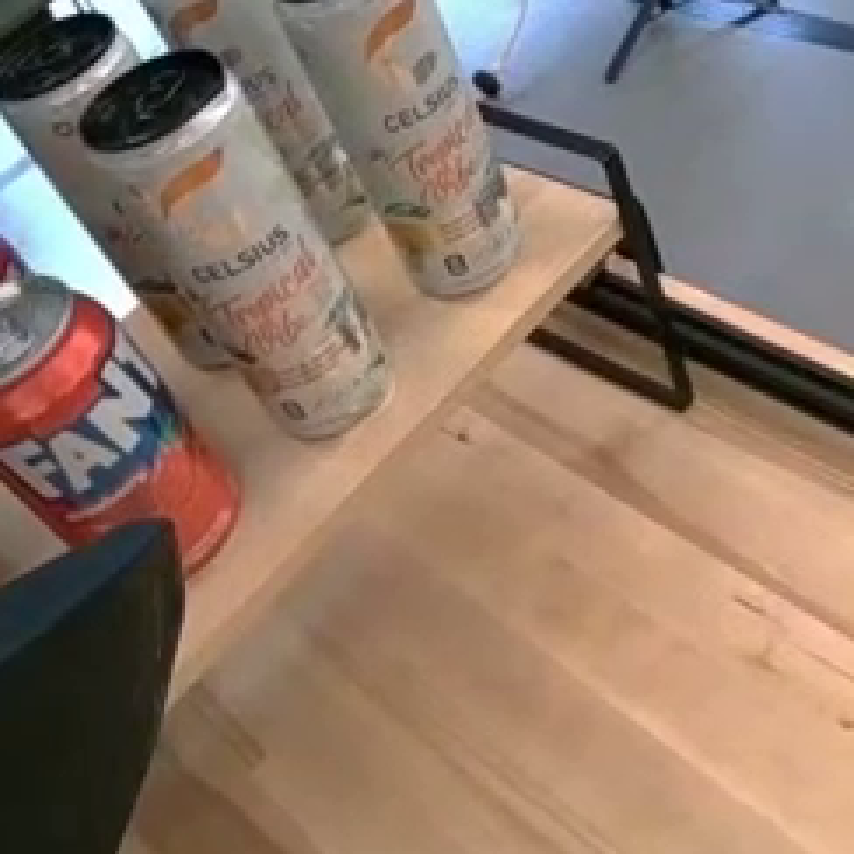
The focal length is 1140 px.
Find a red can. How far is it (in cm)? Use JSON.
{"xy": [57, 400], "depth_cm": 36.9}
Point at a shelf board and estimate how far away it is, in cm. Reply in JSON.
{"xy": [446, 337], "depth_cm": 49.5}
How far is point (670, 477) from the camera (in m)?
0.595
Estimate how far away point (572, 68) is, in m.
2.462
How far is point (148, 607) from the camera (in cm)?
9.7
